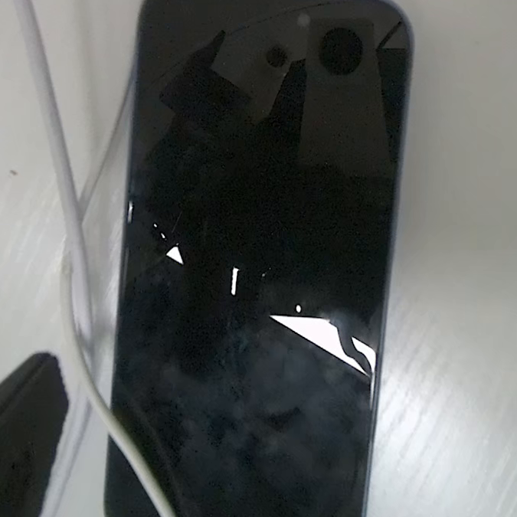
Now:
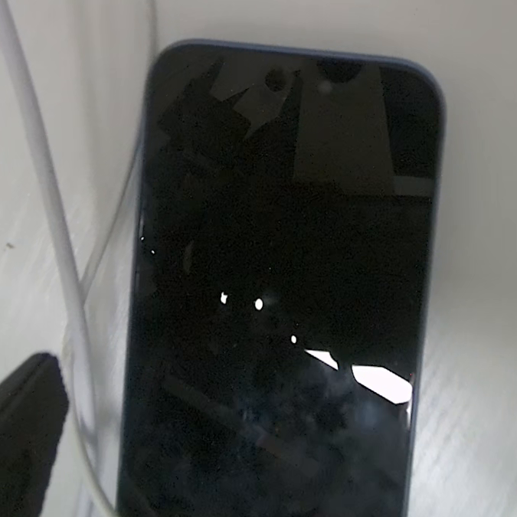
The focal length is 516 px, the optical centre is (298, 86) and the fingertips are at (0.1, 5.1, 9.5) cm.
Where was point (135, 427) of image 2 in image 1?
[128, 337]
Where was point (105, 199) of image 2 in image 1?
[101, 129]
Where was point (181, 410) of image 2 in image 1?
[169, 319]
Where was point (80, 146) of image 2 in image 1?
[76, 83]
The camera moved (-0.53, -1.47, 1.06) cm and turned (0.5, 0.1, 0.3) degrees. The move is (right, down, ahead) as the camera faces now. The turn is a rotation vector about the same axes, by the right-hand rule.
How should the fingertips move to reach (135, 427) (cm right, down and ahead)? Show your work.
Same point in image 1: (128, 337)
Lens distortion: small
With the camera's turn undone = (128, 337) rotated by (-0.5, -0.1, -0.3) degrees = (128, 344)
Disparity in y = 344 - 427 = -83 px
Pixels from centre = 344 - 86 = 258 px
Depth = (focal length * move down - pixels from centre * move ahead) / disparity = (516 * (-1.47) - 258 * 1.06) / (-83) = (-758.52 - 273.48) / (-83) = -1032 / (-83) = 12.4 cm
Right of the camera: about -3.9 cm
Down from the camera: about 7.7 cm
Offset = (right, down, depth) - fingertips = (-3.9, 7.7, 12.4) - (0.1, 5.1, 9.5) = (-4.0, 2.6, 2.9) cm
Would the fingertips close on that exact spot? no
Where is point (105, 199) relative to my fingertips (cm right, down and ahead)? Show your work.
Same point in image 1: (101, 129)
Lens distortion: small
With the camera's turn undone = (101, 129) rotated by (-0.5, -0.1, -0.3) degrees = (100, 135)
Disparity in y = 135 - 199 = -64 px
Pixels from centre = 135 - 86 = 49 px
Depth = (focal length * move down - pixels from centre * move ahead) / disparity = (516 * (-1.47) - 49 * 1.06) / (-64) = (-758.52 - 51.94) / (-64) = -810.46 / (-64) = 12.7 cm
Right of the camera: about -4.8 cm
Down from the camera: about 2.6 cm
Offset = (right, down, depth) - fingertips = (-4.8, 2.6, 12.7) - (0.1, 5.1, 9.5) = (-4.9, -2.5, 3.2) cm
Would the fingertips close on that exact spot? no
